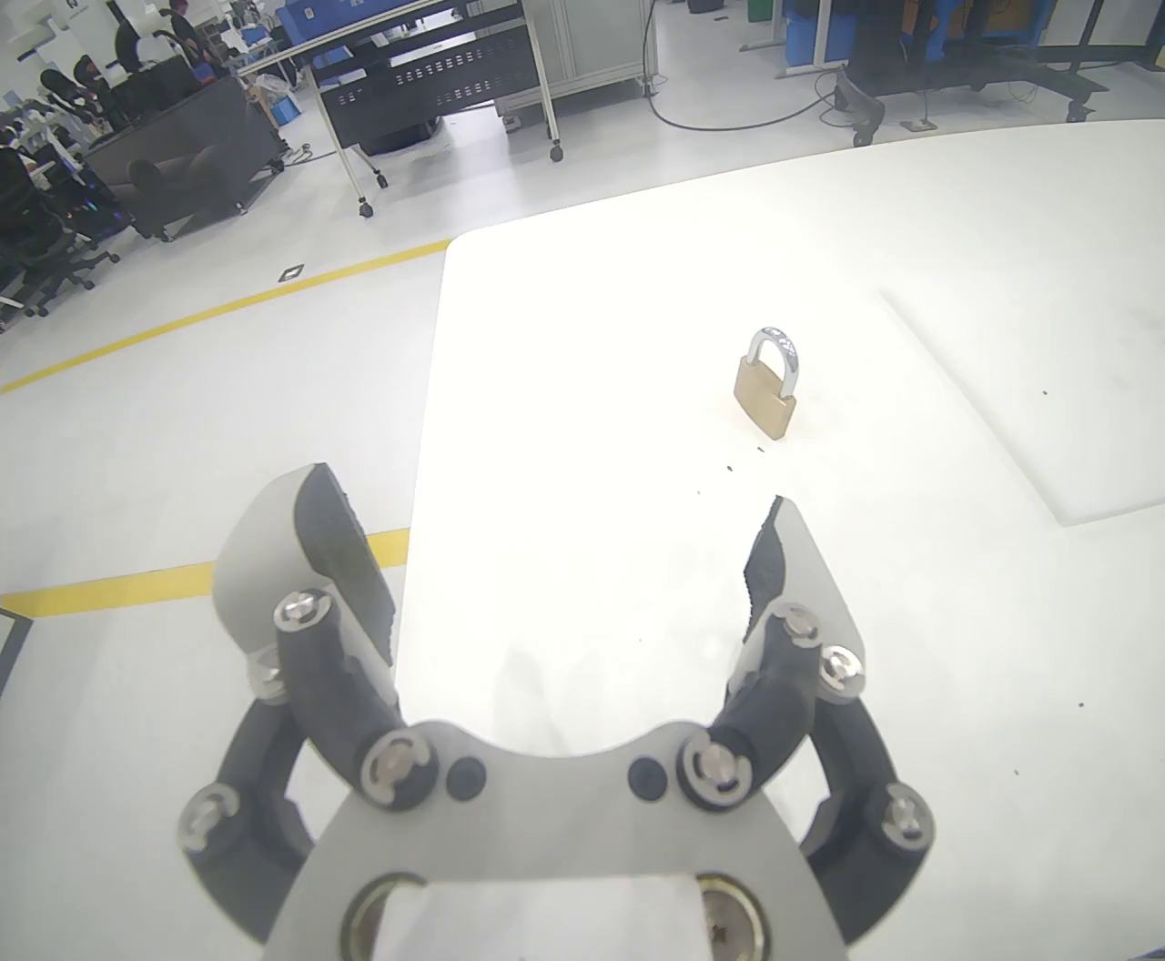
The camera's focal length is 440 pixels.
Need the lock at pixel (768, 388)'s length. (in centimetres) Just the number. 6.0
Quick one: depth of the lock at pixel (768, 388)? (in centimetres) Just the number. 25.1
